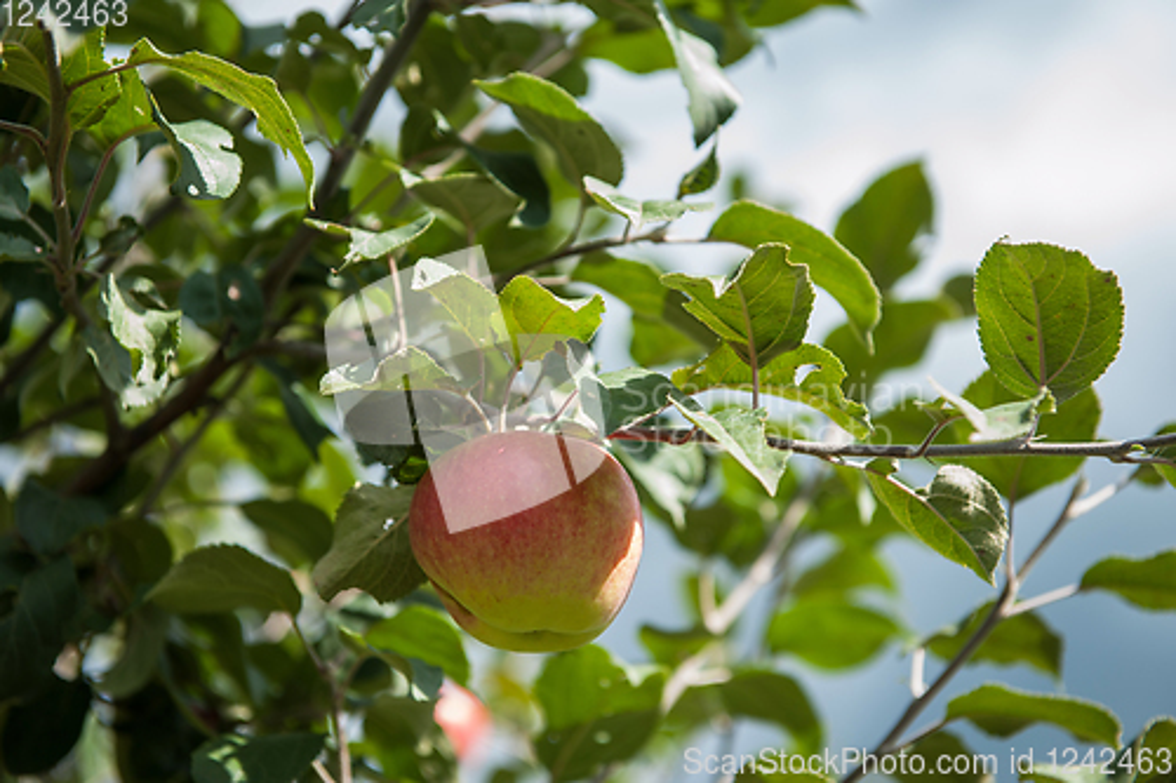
**Whats the length of the green leaf at 784,382
(in inches)**
Approx. 2.5 inches

**Width of the thin twig at 191,443 please. (in inches)**
Approx. 0.2 inches

**Exceeds 4 inches in width: the red apple at 528,539?**
No

**need distance the sunlit leaf at 810,255 to the red apple at 528,539
(in inches)**
Approx. 6.0 inches

**Which object has the greater depth, the red apple at 528,539 or the sunlit leaf at 810,255?**
The sunlit leaf

